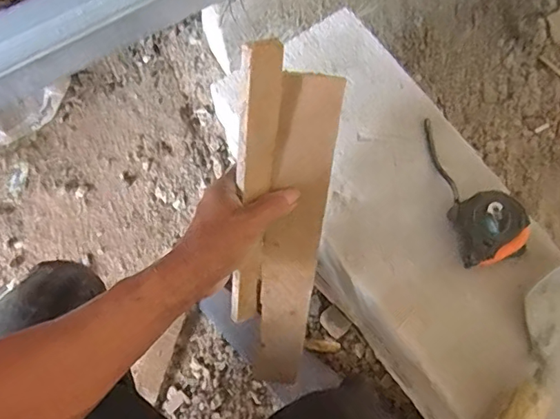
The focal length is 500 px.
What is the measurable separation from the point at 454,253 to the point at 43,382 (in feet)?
1.273

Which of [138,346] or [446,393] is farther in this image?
[446,393]

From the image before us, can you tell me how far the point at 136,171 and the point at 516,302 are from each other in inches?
21.76

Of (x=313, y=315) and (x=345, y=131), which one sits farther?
(x=313, y=315)

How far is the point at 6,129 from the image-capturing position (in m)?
0.809

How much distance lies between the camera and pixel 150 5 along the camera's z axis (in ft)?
1.439

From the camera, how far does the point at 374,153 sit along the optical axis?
54.3cm

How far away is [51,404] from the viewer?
324mm

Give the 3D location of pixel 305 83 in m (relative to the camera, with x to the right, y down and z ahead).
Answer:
(0.020, -0.100, 0.390)

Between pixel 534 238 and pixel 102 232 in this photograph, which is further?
pixel 102 232

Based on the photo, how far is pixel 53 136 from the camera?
798 mm

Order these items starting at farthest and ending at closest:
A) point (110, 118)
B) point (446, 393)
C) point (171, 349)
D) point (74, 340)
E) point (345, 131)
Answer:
point (110, 118)
point (171, 349)
point (345, 131)
point (446, 393)
point (74, 340)

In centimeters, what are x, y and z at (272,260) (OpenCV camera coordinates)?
(-0.7, 4.7, 46.0)

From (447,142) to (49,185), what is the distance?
0.588 metres

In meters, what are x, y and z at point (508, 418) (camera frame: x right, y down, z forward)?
(0.201, 0.184, 0.436)

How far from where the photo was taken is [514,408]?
437 mm

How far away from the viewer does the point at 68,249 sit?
2.423 feet

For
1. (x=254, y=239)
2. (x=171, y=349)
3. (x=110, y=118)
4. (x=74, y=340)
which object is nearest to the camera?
(x=74, y=340)

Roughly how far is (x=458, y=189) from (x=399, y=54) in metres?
0.368

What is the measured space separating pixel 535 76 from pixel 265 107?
0.640m

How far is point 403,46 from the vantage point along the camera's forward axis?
809 mm

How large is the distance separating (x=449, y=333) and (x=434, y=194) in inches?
5.64

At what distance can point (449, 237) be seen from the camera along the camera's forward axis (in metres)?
0.515
